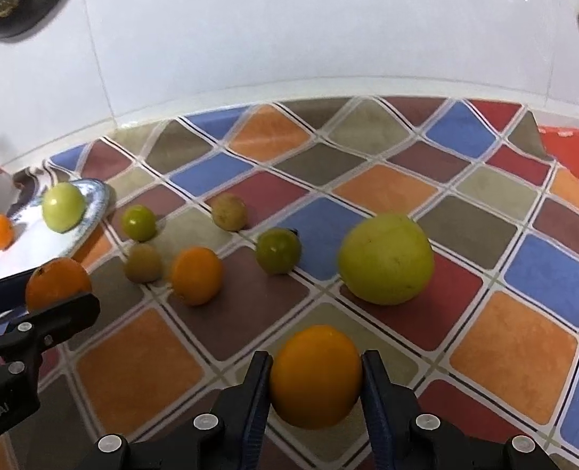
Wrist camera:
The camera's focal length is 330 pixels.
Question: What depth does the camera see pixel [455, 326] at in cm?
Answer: Depth: 15.7 cm.

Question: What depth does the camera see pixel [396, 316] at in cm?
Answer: Depth: 16.8 cm.

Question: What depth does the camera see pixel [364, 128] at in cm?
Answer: Depth: 33.4 cm.

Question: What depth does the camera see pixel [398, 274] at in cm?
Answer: Depth: 15.0 cm.

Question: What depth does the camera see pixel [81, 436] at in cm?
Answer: Depth: 12.6 cm.

